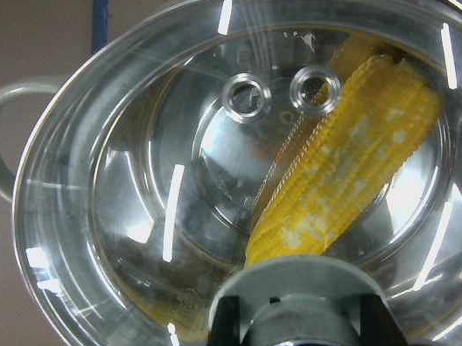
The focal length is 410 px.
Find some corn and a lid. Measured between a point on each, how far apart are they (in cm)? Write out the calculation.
Corn: at (387, 111), depth ≈ 19.9 cm
Lid: at (251, 126), depth ≈ 28.2 cm
Offset in the image plane ≈ 7.0 cm
Depth offset = 28.2 - 19.9 = 8.3 cm
Total distance = √(offset in the image plane² + depth offset²) = √(7.0² + 8.3²) = 10.9 cm
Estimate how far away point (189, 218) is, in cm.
29.4
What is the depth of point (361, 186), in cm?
21.9
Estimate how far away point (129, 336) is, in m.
0.23
